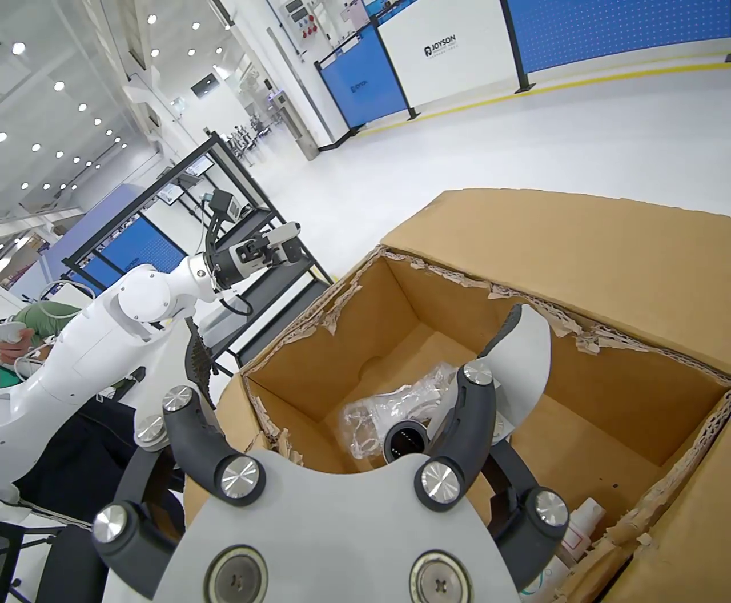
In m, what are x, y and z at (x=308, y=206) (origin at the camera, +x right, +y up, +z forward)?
(-0.486, 1.050, 3.236)

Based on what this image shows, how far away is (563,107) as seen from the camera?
181.0 cm

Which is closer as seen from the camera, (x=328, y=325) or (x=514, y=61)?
(x=328, y=325)

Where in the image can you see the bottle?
(578, 528)

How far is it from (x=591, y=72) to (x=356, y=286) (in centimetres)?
297.7

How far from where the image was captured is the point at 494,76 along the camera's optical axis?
7.989 ft

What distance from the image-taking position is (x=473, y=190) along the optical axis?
12.40 inches

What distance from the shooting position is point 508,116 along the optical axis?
2130mm

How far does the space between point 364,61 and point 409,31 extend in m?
0.782

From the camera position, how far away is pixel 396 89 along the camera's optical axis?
3.317 meters

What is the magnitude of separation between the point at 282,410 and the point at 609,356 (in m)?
0.304

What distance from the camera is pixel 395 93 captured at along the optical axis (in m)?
3.350

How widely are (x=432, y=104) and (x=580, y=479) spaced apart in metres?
4.073

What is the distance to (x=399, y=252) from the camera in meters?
0.318

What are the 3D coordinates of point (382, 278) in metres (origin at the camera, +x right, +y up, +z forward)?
(0.041, 0.022, 0.347)

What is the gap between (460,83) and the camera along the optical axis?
8.968ft

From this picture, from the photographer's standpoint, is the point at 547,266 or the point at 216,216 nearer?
the point at 547,266

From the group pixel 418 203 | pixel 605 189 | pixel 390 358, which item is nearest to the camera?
pixel 390 358
